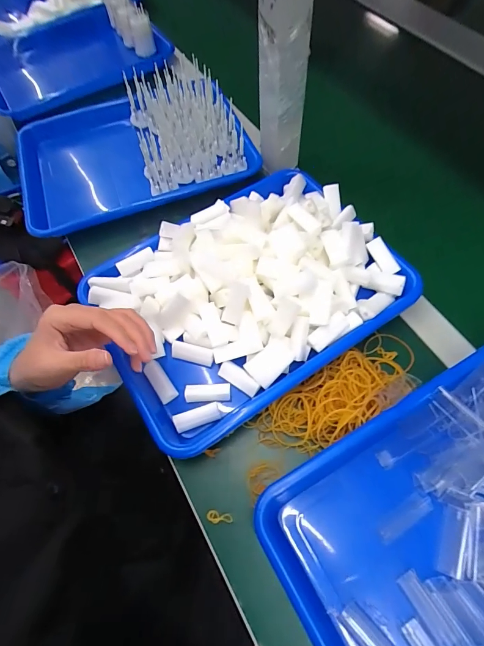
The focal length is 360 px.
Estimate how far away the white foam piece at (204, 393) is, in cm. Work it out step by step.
Edges: (184, 394), (230, 392)
Actual span ≈ 4.8 cm
Span in pixels = √((230 − 184)² + (394 − 392)²) = 46 px
Depth = focal length × actual span / span in pixels = 360 × 4.8 / 46 = 37.6 cm
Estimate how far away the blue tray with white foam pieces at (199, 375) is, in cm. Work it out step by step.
Edges: (142, 419), (401, 255)
Actual span ≈ 34.4 cm
Span in pixels = √((401 − 142)² + (419 − 255)²) = 307 px
Depth = focal length × actual span / span in pixels = 360 × 34.4 / 307 = 40.3 cm
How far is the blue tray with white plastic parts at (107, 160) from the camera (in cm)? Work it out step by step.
Edges: (23, 205), (249, 136)
Actual span ≈ 35.0 cm
Span in pixels = √((249 − 23)² + (205 − 136)²) = 236 px
Depth = focal length × actual span / span in pixels = 360 × 35.0 / 236 = 53.4 cm
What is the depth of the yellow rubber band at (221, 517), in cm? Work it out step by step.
Edges: (206, 515), (233, 521)
Actual span ≈ 2.6 cm
Span in pixels = √((233 − 206)² + (521 − 515)²) = 28 px
Depth = focal length × actual span / span in pixels = 360 × 2.6 / 28 = 33.4 cm
